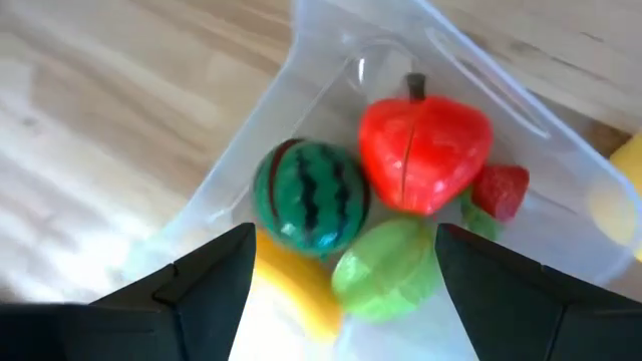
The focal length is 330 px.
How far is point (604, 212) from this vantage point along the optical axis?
170 millimetres

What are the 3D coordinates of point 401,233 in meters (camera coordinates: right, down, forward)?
(0.039, 0.025, 0.162)

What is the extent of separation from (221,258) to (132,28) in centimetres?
22.7

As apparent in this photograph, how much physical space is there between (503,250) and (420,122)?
0.066m

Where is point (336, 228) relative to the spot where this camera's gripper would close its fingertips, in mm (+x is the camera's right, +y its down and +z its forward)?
(-4, 2, 41)

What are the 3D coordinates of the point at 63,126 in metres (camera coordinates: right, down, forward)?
(-0.220, -0.048, 0.272)

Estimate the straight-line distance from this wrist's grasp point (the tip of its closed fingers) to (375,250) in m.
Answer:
0.061

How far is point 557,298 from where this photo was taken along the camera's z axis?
2.38 inches

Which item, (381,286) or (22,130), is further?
(22,130)

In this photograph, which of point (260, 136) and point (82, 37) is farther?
point (82, 37)

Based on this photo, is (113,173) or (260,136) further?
(113,173)

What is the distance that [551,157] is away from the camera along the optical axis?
171mm

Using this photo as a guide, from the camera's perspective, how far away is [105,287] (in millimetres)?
308

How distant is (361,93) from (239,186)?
0.108 metres

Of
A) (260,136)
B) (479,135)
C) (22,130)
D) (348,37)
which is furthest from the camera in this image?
(22,130)

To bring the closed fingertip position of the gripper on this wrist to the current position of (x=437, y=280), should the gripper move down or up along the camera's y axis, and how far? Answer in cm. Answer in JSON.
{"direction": "down", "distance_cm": 3.0}

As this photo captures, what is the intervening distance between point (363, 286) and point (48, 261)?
33.7 cm

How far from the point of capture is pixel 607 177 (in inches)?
6.53

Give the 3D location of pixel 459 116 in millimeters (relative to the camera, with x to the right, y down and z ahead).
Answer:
(58, -28, 137)

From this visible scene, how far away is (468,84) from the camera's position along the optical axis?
17.5 cm

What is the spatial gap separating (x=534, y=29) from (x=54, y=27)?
1.076 feet

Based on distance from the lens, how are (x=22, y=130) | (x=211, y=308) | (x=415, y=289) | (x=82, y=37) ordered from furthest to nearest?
(x=22, y=130)
(x=82, y=37)
(x=415, y=289)
(x=211, y=308)

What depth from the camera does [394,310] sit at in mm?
168

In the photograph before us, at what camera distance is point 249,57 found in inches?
8.18

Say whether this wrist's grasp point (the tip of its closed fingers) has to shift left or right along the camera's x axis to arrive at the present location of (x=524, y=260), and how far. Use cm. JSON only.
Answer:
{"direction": "right", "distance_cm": 3.8}

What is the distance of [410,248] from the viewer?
161 millimetres

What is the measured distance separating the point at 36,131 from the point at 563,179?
0.399 meters
